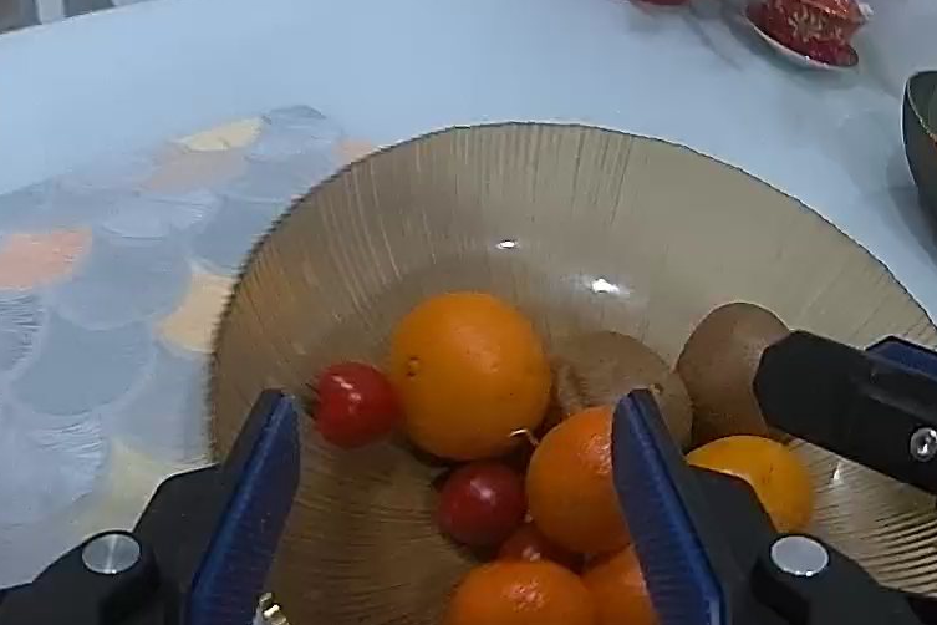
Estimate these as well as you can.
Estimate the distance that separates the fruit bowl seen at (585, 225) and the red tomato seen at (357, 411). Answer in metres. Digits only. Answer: 0.135
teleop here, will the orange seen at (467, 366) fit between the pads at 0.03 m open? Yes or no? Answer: No.
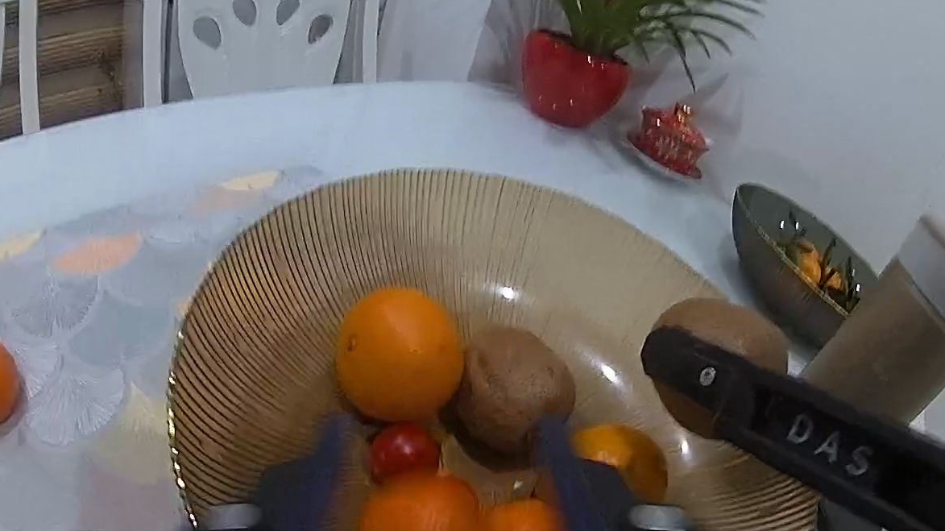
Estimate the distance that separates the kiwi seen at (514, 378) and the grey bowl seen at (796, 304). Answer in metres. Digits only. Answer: 0.331
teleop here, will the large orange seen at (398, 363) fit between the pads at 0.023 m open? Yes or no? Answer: No.
